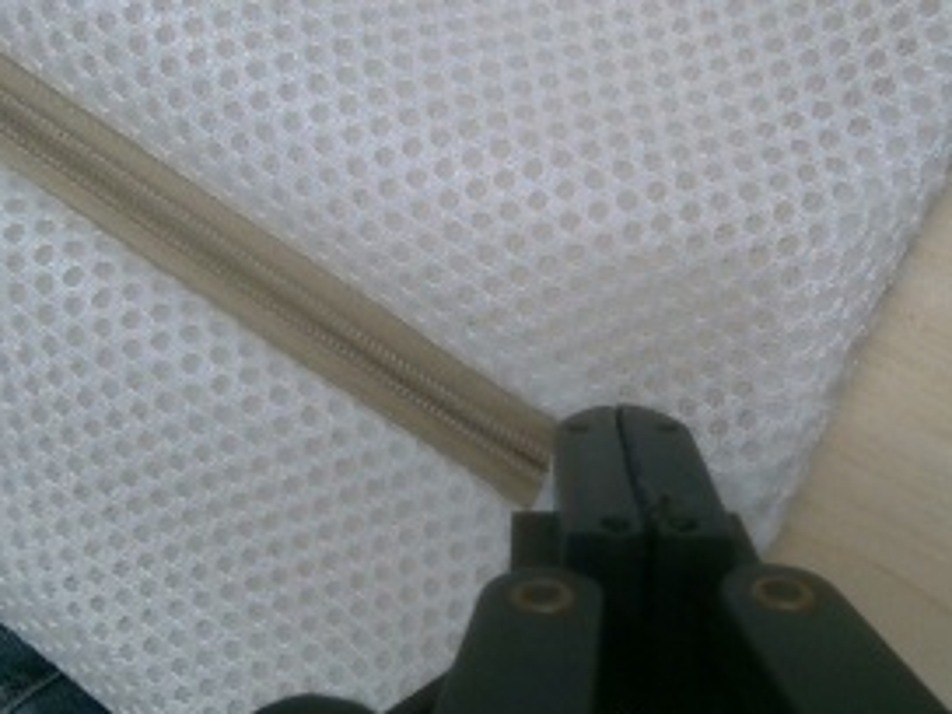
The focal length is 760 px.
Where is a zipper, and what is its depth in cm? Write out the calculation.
Pixel: (239, 264)
Opposite edges: (159, 267), (207, 194)
Apparent size = sqrt((207 - 159)**2 + (267 - 194)**2) = 87 px
Actual size ~ 1.5 cm
Distance = focal length * actual size / apparent size = 760 * 1.5 / 87 = 13.1 cm
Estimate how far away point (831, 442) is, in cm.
11.0
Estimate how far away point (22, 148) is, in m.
0.131
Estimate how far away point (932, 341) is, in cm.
10.6
